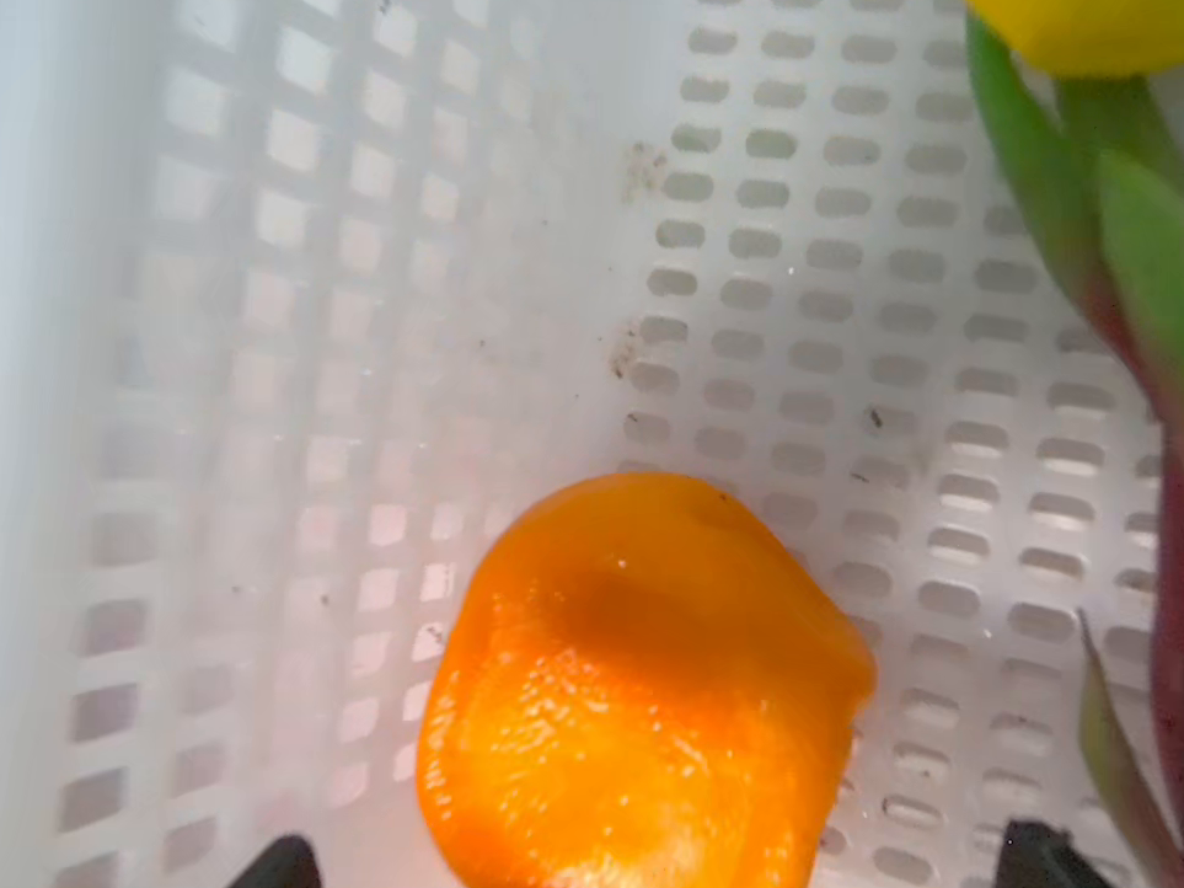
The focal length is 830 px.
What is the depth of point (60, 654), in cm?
9.7
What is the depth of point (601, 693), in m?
0.121
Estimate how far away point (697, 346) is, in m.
0.174
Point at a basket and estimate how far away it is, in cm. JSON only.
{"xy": [23, 268], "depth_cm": 9.1}
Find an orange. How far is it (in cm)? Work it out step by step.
Pixel: (648, 750)
Opposite edges: (440, 668), (836, 800)
Span in the image = sqrt((836 - 440)^2 + (800 - 668)^2) = 417 px
Physical span: about 6.1 cm
Distance from the camera = focal length * physical span / span in the image = 830 * 6.1 / 417 = 12.1 cm
